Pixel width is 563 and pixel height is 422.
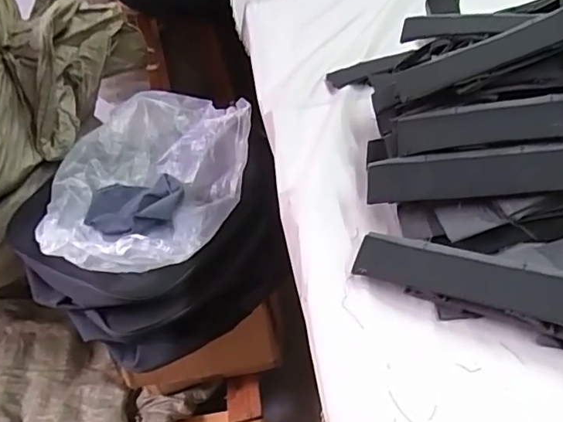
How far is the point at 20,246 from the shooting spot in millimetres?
995

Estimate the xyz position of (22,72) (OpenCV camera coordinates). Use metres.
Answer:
(-0.521, -0.278, 1.126)

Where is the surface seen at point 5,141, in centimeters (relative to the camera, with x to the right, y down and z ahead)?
(-53.8, -13.5, 108.2)

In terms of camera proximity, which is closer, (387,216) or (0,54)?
(387,216)

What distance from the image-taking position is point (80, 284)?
870 mm

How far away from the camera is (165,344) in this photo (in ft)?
2.886

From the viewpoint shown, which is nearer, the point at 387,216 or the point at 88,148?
the point at 387,216

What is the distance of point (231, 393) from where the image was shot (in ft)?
3.560

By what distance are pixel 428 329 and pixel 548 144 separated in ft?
0.618

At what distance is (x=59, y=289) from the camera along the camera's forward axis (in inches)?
35.53

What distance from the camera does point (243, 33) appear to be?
97.7 cm

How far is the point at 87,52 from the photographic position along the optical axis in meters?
1.157

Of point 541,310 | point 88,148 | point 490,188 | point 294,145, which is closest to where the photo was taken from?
point 541,310

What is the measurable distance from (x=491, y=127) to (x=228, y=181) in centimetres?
58.9

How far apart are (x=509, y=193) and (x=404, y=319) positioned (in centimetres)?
14.0

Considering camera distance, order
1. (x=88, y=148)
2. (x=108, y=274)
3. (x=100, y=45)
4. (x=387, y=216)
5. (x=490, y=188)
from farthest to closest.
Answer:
(x=100, y=45), (x=88, y=148), (x=108, y=274), (x=387, y=216), (x=490, y=188)

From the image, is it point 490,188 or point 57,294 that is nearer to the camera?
point 490,188

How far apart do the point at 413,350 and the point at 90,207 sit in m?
0.753

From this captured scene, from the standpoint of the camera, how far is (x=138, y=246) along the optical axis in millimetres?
786

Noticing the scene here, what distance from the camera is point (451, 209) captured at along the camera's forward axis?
46.3 cm

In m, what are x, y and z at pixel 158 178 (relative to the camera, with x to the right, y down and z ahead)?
(-0.228, -0.058, 1.016)

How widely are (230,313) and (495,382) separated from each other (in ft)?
1.909

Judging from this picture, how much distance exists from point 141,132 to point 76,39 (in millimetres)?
305
